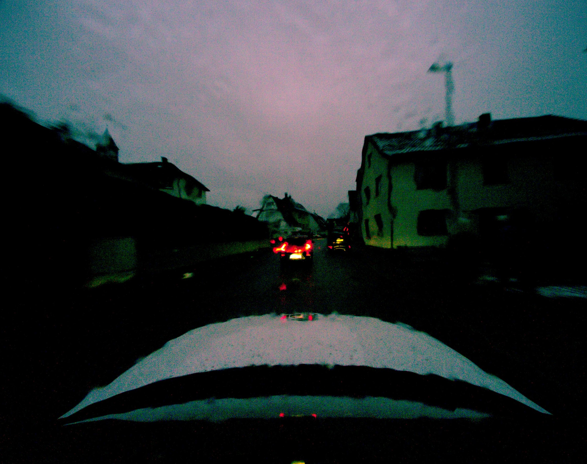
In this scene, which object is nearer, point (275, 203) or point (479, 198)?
point (479, 198)

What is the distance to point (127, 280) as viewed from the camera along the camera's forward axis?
7104 millimetres

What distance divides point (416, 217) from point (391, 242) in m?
2.13

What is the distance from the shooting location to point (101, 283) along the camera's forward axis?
20.7 feet

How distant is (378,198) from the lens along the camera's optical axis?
1509 cm

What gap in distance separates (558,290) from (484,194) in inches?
364

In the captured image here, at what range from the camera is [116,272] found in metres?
6.78

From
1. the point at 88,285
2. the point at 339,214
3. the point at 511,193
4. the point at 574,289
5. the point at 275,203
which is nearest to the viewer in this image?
the point at 574,289

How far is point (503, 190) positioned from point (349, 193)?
126ft

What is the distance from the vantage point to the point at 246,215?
19.3 metres

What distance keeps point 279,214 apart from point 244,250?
1342 inches

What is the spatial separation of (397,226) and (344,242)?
4.54 meters

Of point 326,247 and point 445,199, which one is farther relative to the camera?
point 326,247

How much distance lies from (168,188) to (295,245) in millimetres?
26316

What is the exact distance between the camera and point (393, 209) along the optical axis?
13060 mm

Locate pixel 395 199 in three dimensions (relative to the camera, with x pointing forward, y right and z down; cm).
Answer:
(1306, 582, -182)

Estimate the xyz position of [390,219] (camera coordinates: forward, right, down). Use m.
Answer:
(13.06, 5.54, -0.64)

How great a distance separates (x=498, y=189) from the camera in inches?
472

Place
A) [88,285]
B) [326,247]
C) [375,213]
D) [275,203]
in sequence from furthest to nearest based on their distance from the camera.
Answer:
[275,203]
[326,247]
[375,213]
[88,285]

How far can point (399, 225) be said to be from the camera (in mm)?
12984

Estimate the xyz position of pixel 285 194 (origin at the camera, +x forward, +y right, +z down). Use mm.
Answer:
(62169, -3438, -10061)

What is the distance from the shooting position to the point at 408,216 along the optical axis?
42.3 ft
